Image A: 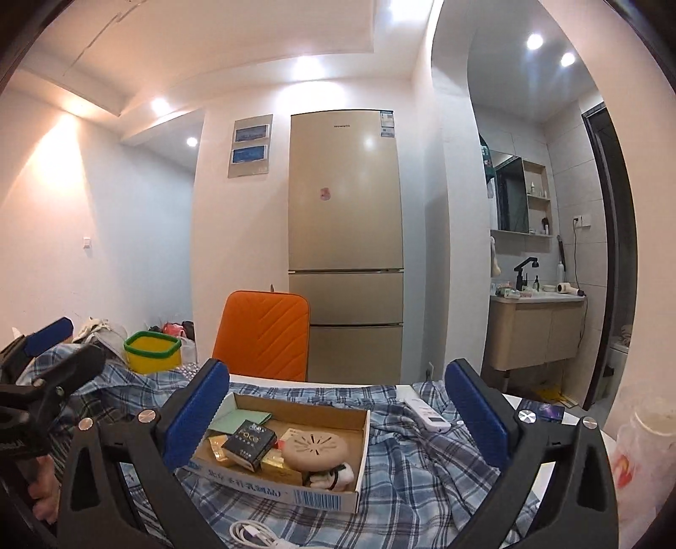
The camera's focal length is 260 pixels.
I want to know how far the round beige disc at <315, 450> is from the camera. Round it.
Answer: About 0.26 metres.
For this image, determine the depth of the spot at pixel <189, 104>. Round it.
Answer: About 1.62 metres.
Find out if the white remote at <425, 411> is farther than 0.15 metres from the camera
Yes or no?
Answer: Yes.
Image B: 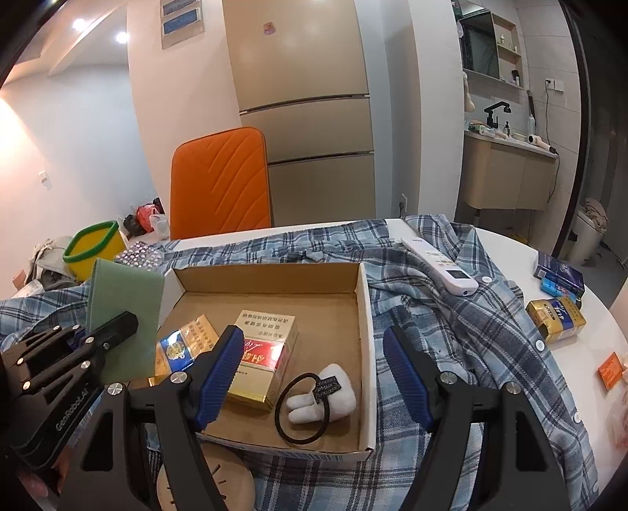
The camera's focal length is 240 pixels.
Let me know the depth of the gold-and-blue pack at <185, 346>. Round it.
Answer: About 0.19 metres.
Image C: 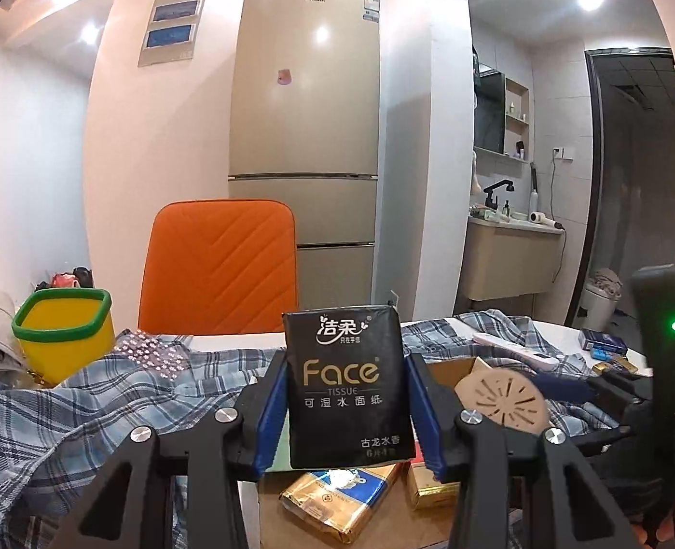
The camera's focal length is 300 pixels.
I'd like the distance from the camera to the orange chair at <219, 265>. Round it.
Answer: About 0.56 metres.
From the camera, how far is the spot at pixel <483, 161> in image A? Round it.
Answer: About 1.12 metres.
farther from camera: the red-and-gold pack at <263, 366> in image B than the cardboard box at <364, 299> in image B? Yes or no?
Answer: No.
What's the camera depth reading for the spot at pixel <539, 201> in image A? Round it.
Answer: About 1.47 metres.
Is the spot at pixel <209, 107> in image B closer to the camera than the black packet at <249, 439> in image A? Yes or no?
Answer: No.
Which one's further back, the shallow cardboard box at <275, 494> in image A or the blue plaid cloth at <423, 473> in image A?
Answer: The blue plaid cloth.
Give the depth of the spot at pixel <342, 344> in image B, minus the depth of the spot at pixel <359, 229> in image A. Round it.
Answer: -0.92 metres.
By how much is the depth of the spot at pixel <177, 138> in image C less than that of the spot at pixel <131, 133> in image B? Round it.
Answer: 0.83 metres.
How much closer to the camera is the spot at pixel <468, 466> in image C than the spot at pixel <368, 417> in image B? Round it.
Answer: 0.06 metres.
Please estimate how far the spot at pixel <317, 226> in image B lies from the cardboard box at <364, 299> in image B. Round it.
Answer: About 0.23 metres.
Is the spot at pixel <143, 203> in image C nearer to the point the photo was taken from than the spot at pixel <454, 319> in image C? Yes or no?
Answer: No.
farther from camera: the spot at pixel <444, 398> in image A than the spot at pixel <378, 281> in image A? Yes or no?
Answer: No.
